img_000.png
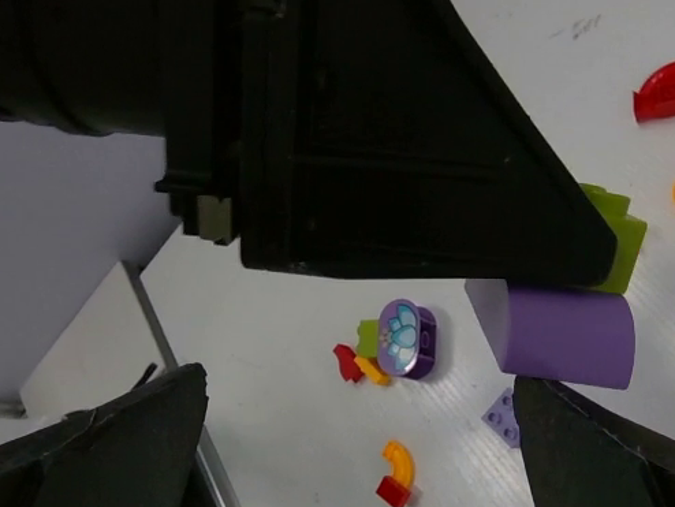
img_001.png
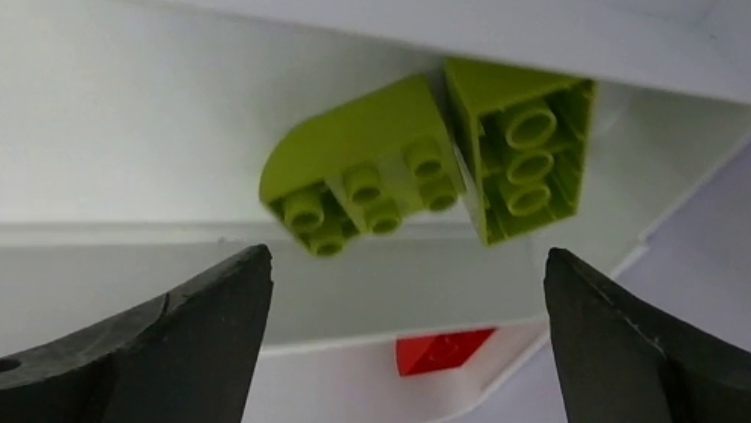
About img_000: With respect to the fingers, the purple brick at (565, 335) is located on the right.
